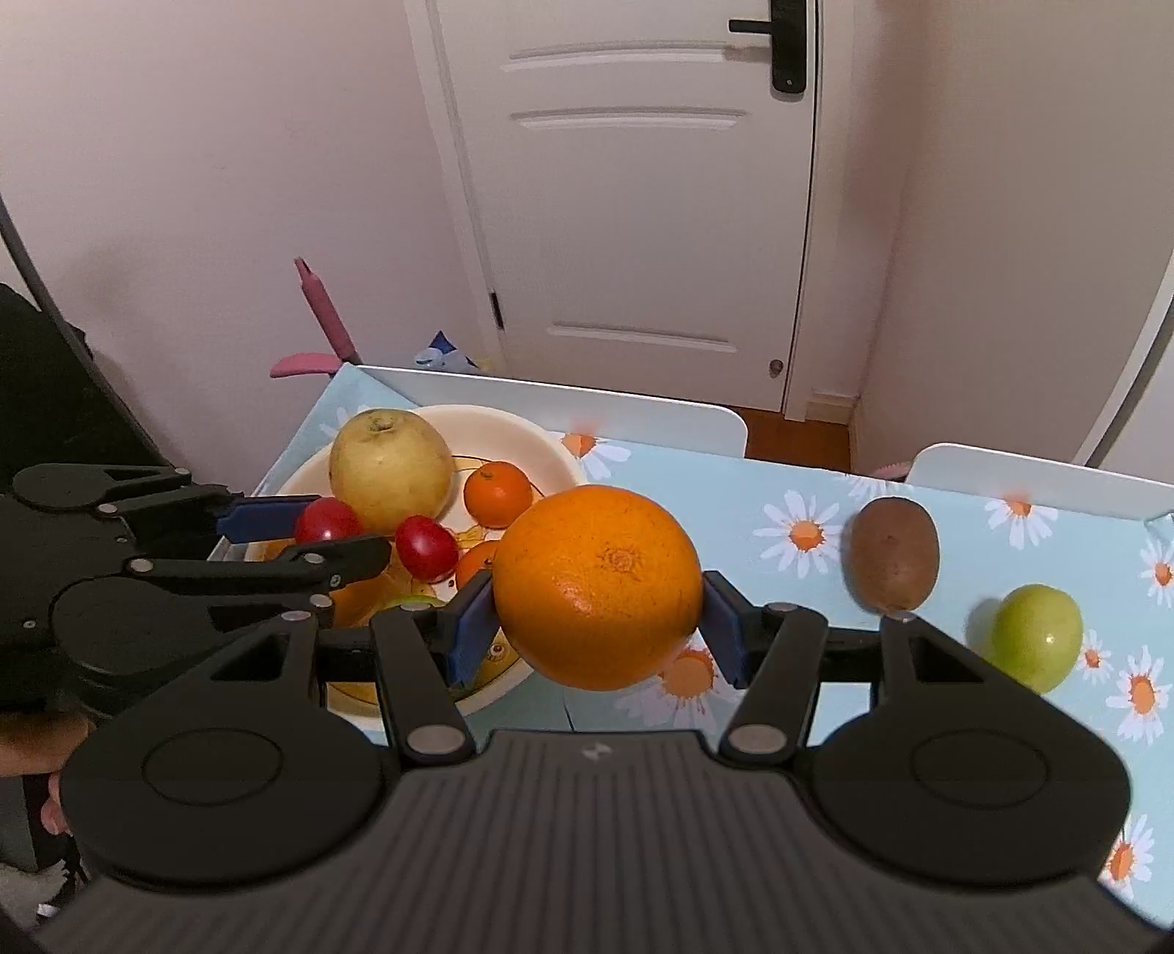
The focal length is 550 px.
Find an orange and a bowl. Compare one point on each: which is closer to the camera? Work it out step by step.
Orange: pixel (596, 574), depth: about 11.9 cm
Bowl: pixel (478, 435), depth: about 32.8 cm
Depths: 11.9 < 32.8
Closer: orange
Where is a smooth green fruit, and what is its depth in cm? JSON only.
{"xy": [1037, 630], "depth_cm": 18.3}
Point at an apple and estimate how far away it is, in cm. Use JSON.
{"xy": [393, 468], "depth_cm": 26.9}
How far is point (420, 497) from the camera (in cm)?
27.9
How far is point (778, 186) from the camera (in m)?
0.958
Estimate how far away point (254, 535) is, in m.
0.189
